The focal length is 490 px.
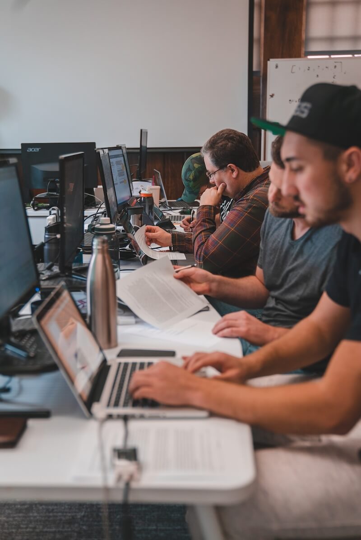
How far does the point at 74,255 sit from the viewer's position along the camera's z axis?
69.1 inches

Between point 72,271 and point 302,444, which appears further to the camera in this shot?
point 72,271

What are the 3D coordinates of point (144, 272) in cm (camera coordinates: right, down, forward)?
(-11, 1, 146)

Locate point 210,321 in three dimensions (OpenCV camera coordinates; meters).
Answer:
(0.09, 0.15, 1.41)

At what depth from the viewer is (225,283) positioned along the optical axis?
1689 mm

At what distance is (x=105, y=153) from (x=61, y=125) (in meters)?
2.99

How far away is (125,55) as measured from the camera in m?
4.90

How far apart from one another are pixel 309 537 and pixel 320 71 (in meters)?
4.69

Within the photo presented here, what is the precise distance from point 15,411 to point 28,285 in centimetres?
38

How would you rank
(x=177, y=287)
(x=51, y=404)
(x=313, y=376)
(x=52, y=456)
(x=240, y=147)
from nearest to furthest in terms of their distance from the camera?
(x=52, y=456) < (x=51, y=404) < (x=313, y=376) < (x=177, y=287) < (x=240, y=147)

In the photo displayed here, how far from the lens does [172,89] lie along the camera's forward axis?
4.97 metres

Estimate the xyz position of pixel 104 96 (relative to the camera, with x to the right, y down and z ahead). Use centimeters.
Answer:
(-77, -176, 500)

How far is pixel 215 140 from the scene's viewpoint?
2.29 metres

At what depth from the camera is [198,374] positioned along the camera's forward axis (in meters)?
1.01

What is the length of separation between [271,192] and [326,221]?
1.78 ft

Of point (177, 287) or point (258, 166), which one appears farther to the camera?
point (258, 166)

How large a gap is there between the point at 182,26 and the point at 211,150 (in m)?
3.10

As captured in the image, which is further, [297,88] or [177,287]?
[297,88]

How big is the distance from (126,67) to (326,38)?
2.04 meters

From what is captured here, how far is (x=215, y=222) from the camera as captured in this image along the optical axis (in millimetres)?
2303

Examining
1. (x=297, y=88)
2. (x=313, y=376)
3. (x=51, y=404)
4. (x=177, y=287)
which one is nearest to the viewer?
(x=51, y=404)

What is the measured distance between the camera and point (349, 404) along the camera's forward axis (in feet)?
2.82

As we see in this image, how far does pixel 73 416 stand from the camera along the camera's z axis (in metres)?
0.90
